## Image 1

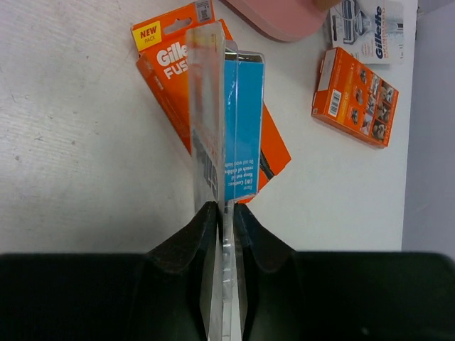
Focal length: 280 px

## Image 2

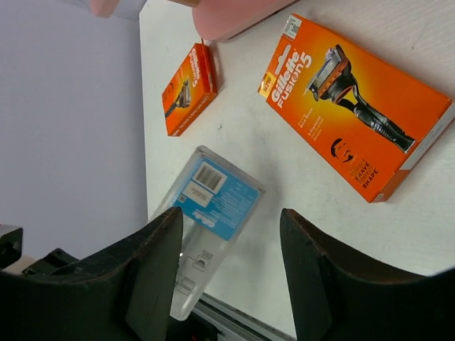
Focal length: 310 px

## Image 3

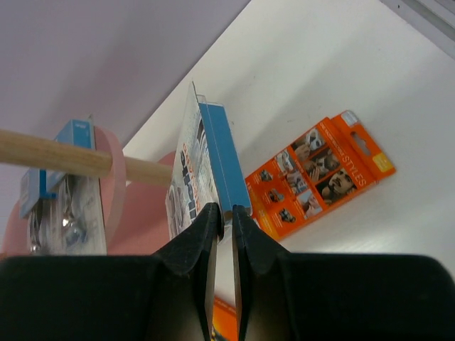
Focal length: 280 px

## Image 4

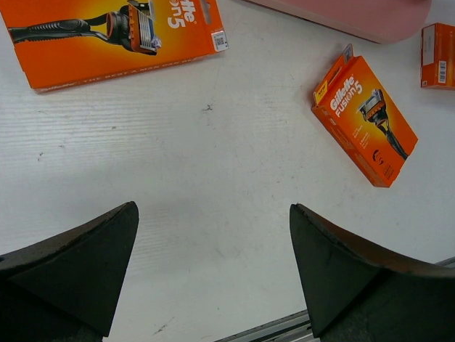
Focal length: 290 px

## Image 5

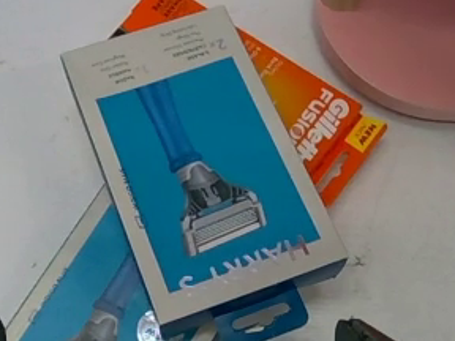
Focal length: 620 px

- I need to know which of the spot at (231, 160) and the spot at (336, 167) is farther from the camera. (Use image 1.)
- The spot at (336, 167).
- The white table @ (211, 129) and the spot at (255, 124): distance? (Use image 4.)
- About 5.8 cm.
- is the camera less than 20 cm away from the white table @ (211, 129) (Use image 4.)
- Nope.
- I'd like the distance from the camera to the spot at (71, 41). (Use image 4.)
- About 25.2 cm.
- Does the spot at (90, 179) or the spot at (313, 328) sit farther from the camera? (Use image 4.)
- The spot at (90, 179).
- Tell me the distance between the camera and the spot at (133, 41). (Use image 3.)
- About 47.0 cm.
